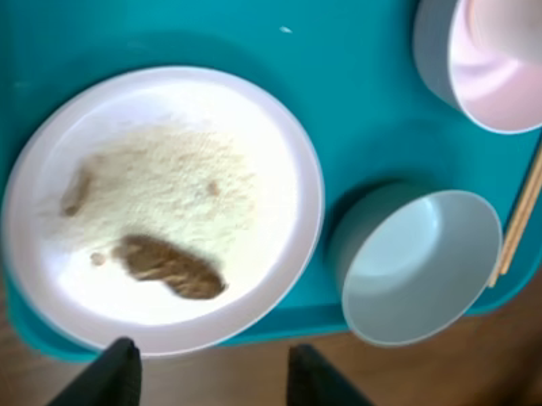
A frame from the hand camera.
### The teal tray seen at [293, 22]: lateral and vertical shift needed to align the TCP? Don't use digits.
four centimetres to the right, then six centimetres up

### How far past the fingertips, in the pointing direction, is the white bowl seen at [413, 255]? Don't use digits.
twenty-two centimetres

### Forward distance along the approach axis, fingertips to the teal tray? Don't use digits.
twenty centimetres

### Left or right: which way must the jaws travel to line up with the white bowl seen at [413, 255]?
right

